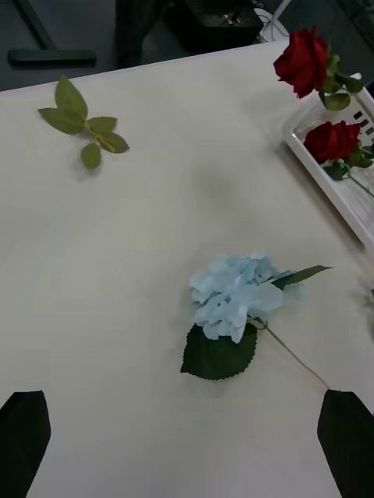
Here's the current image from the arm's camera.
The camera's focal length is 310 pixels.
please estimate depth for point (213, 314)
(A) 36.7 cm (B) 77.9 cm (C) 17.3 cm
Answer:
(A) 36.7 cm
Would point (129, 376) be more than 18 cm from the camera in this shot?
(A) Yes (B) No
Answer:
(A) Yes
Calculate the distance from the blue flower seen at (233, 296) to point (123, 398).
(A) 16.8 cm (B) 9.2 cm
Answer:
(A) 16.8 cm
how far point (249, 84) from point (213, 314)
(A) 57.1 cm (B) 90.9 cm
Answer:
(A) 57.1 cm
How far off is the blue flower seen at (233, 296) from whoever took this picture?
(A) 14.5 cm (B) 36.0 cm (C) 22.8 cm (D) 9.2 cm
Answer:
(B) 36.0 cm
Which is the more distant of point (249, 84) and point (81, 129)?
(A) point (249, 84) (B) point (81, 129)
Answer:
(A) point (249, 84)
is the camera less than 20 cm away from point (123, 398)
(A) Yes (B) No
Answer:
(B) No
